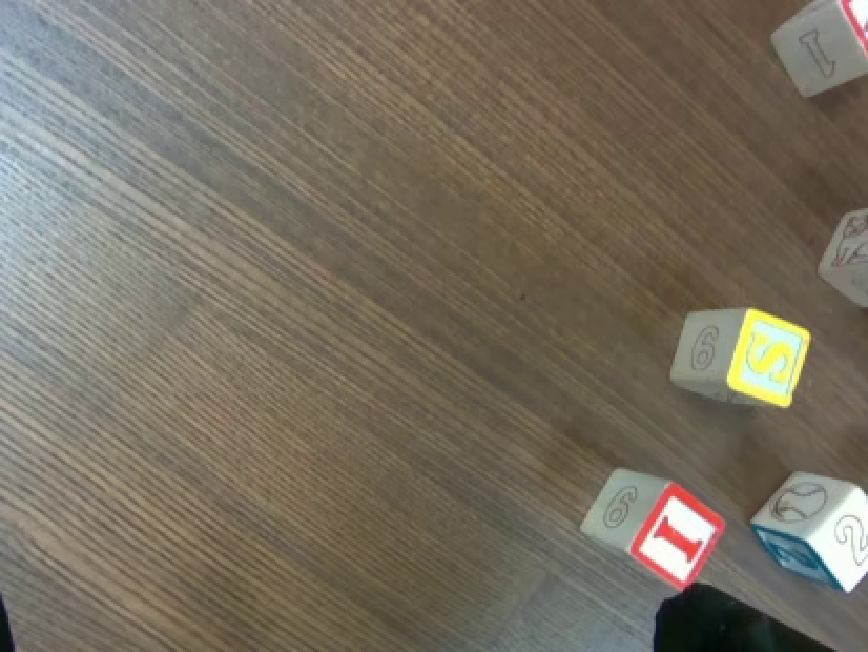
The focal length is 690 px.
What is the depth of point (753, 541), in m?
0.281
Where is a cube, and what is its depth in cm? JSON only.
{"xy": [818, 524], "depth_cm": 25.3}
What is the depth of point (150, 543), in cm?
22.7
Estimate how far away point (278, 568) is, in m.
0.237
